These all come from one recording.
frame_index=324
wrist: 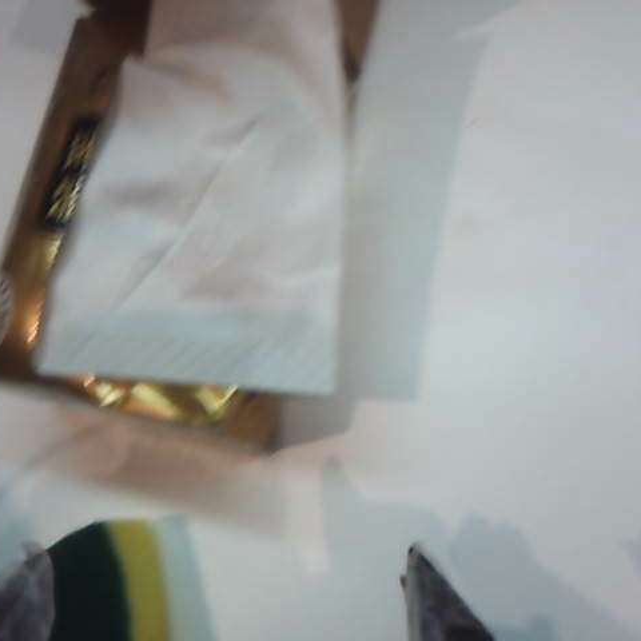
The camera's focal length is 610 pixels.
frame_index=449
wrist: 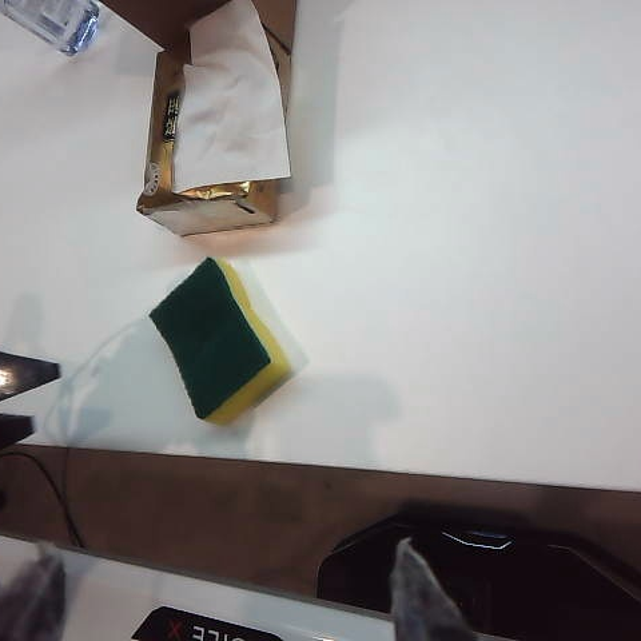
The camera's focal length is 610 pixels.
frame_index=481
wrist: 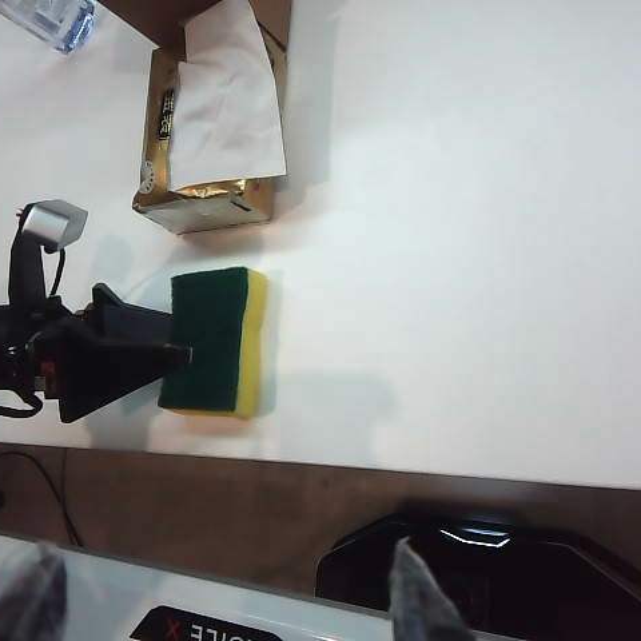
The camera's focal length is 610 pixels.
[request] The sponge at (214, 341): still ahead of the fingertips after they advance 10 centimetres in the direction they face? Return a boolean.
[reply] True
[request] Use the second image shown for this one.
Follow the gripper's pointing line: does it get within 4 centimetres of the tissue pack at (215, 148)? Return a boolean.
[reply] False
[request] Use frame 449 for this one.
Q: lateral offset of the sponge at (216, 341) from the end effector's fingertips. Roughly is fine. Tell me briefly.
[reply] 5 centimetres left, more or less.
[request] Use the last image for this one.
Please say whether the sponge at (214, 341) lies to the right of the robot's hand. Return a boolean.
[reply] False
